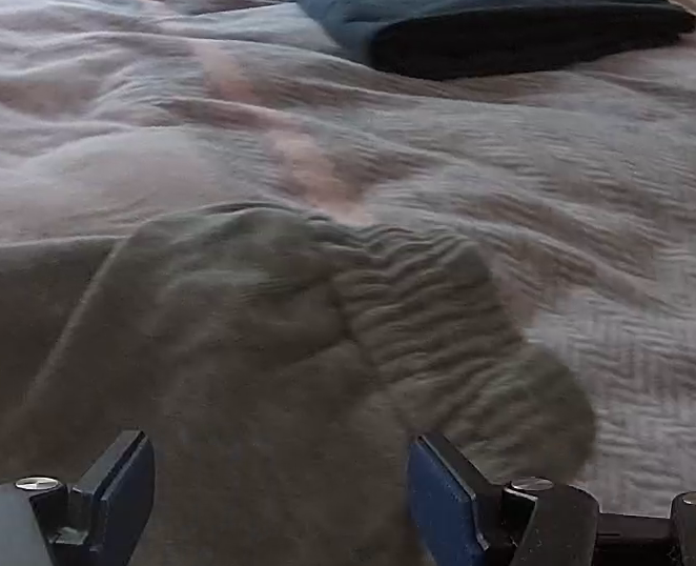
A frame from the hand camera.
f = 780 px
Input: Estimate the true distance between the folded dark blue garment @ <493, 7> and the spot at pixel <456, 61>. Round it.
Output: 6 cm.
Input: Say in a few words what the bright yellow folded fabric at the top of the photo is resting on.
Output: The folded fabric is dark blue, not yellow; it's on a bedspread
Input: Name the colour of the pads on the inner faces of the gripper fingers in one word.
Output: Blue
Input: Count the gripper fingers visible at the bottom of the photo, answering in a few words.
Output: Two gripper fingers
